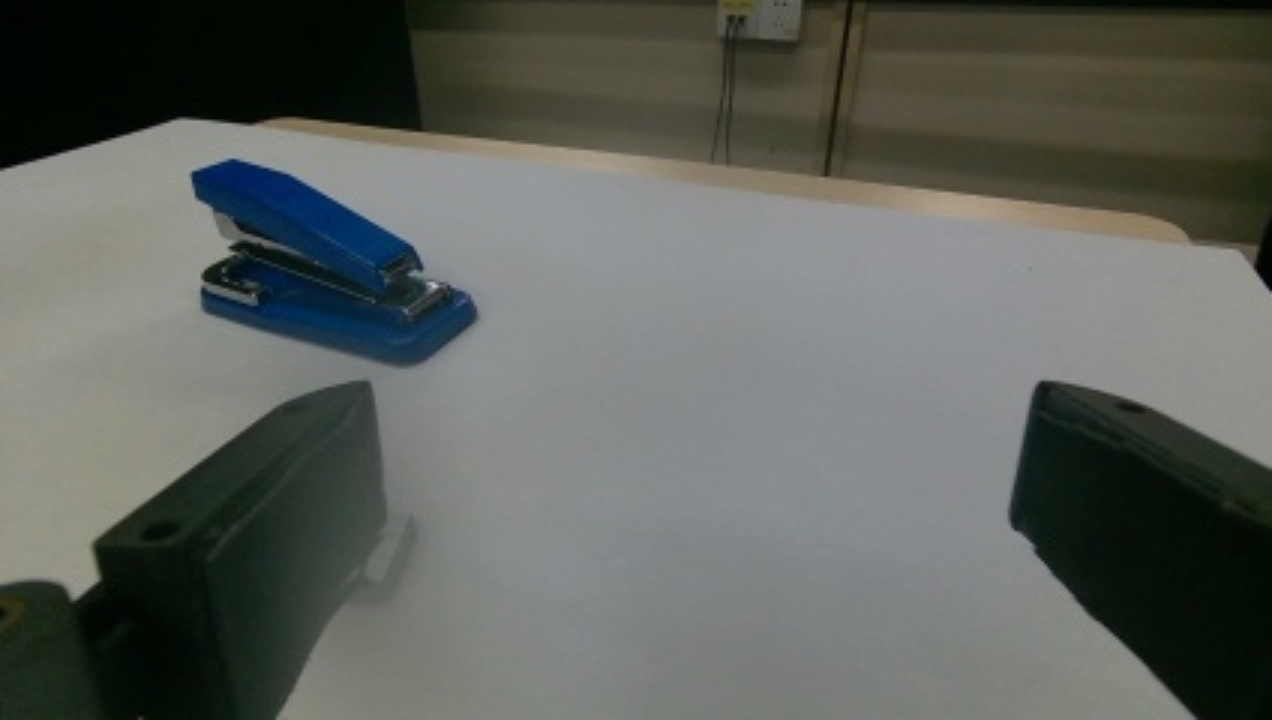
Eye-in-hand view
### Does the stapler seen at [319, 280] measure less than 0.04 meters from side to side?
no

